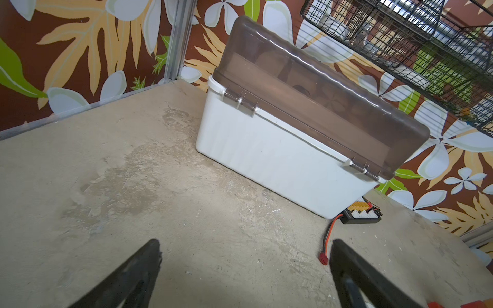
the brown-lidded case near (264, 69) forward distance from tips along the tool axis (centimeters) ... 20.1
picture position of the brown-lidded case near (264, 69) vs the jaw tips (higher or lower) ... higher
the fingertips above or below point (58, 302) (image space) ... above
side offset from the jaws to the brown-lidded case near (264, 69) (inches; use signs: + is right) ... +1.2
